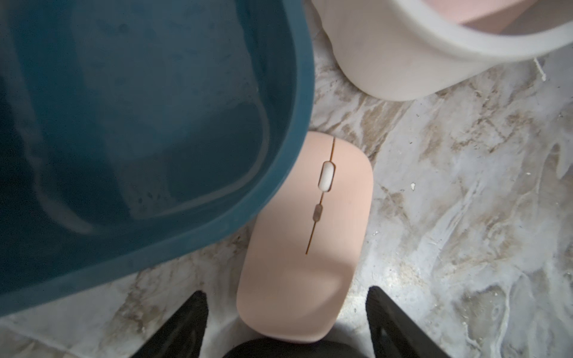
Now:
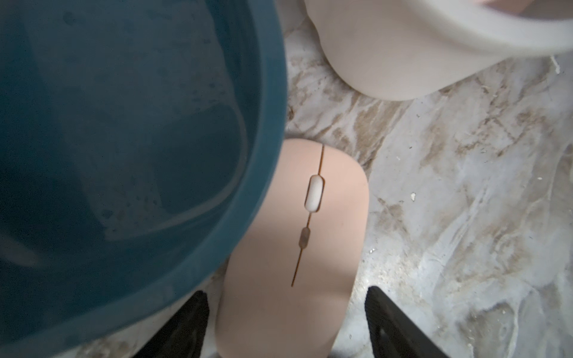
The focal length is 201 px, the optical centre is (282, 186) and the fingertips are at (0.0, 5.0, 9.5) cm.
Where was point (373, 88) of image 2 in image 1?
[378, 90]
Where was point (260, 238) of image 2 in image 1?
[280, 208]
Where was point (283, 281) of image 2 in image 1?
[298, 249]
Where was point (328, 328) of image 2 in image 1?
[334, 299]
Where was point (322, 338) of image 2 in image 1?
[328, 308]
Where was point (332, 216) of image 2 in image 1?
[342, 195]
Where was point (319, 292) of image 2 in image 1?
[329, 261]
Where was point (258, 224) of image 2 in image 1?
[278, 199]
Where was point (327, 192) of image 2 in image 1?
[337, 175]
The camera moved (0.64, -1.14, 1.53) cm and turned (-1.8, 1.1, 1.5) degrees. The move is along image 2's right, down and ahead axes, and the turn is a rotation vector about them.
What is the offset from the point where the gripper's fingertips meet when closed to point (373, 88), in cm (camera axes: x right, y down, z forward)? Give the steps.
Same point in image 1: (378, 90)
Lens distortion: small
Corrected for the turn = (378, 90) rotated by (1.8, -1.1, -1.5) degrees = (372, 81)
Disparity in y = 81 − 88 = -7 px, too small to triangulate
Depth by eye ≈ 8.9 cm
Right of the camera ≈ 4.1 cm
Down from the camera ≈ -4.1 cm
From the fingertips = (right, down, depth) − fingertips = (4.1, -4.1, 8.9) − (0.0, 5.0, 9.5) = (4.1, -9.1, -0.6) cm
Is that point where the fingertips would close? no
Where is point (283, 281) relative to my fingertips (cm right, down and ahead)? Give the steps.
Same point in image 1: (298, 249)
Lens distortion: small
Corrected for the turn = (298, 249) rotated by (1.8, -1.1, -1.5) degrees = (296, 242)
Disparity in y = 242 − 281 = -39 px
Pixels from centre = 242 − 186 = 56 px
Depth = (focal length × move down − pixels from centre × move ahead) / disparity = (201 × (-1.14) − 56 × 1.53) / (-39) = (-229.14 − 85.68) / (-39) = -314.82 / (-39) = 8.1 cm
Right of the camera ≈ 0.0 cm
Down from the camera ≈ 3.6 cm
From the fingertips = (right, down, depth) − fingertips = (0.0, 3.6, 8.1) − (0.0, 5.0, 9.5) = (0.0, -1.4, -1.4) cm
Is that point where the fingertips would close? no
